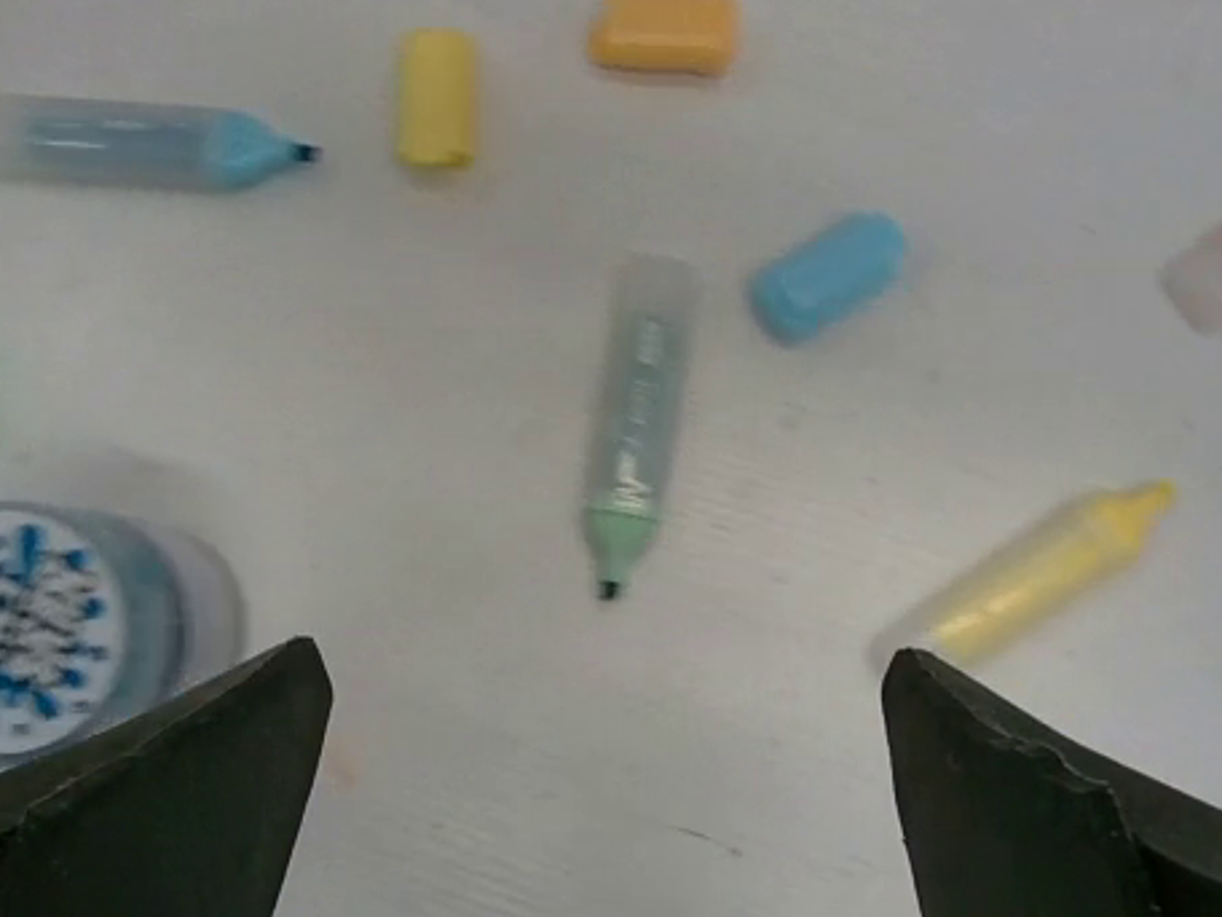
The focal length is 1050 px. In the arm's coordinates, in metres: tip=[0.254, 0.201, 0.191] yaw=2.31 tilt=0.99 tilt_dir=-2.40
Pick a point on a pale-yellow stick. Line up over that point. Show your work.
Pale-yellow stick: at (1027, 575)
Spot straight below the gripper: (626, 669)
Offset right in the picture ~ 0.119 m
Offset up in the picture ~ 0.030 m
Picture right, in the arm's axes = (cos(yaw), sin(yaw)) = (cos(2.31), sin(2.31)) = (-0.674, 0.739)
Picture up, in the arm's axes = (-sin(yaw), cos(yaw)) = (-0.739, -0.674)
Move = offset right * picture right + offset up * picture up = 0.119 * (-0.674, 0.739) + 0.030 * (-0.739, -0.674) = (-0.102, 0.068) m
Target = tip + move = (0.254, 0.201) + (-0.102, 0.068) = (0.152, 0.269) m
Distance to move = sqrt((-0.102)**2 + 0.068**2) = 0.123 m
Already lined up (within 0.02 m)? 0.123 >= 0.02, so no
